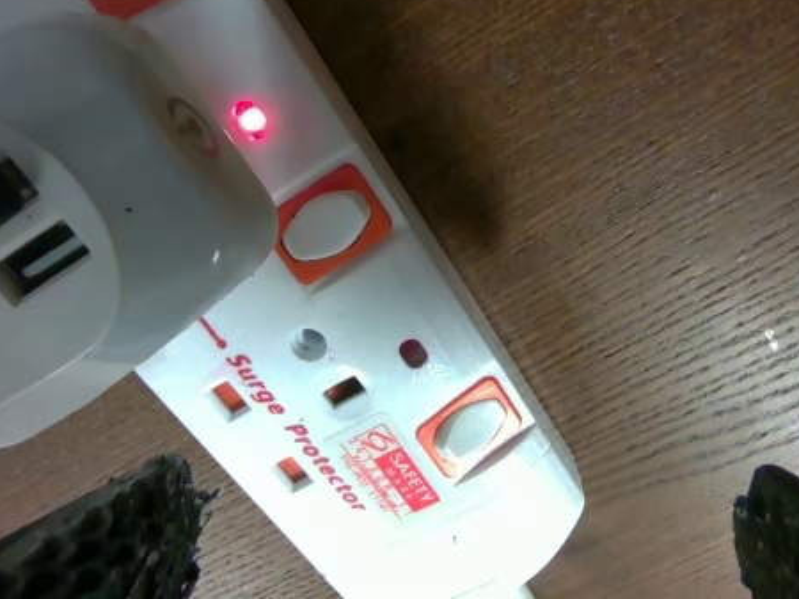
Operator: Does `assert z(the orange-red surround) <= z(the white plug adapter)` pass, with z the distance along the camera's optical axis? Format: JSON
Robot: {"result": "no"}
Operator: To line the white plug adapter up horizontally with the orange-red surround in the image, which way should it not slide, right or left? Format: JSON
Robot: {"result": "left"}
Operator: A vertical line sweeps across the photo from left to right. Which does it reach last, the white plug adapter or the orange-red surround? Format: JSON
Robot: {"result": "the orange-red surround"}
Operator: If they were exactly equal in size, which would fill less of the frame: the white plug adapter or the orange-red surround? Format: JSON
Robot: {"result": "the orange-red surround"}
